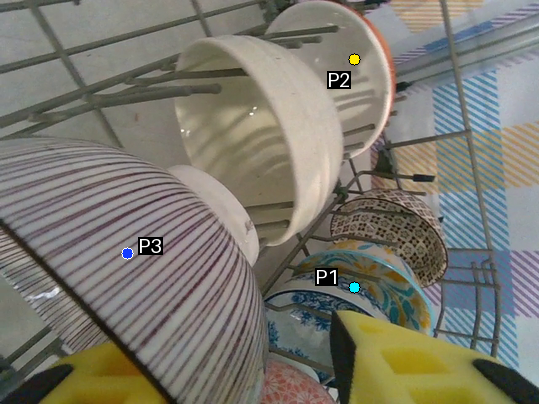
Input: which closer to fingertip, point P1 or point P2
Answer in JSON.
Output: {"value": "point P1"}
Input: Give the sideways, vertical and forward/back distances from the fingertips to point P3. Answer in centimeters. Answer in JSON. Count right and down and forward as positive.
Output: {"right_cm": -2.4, "down_cm": -4.2, "forward_cm": -2.4}
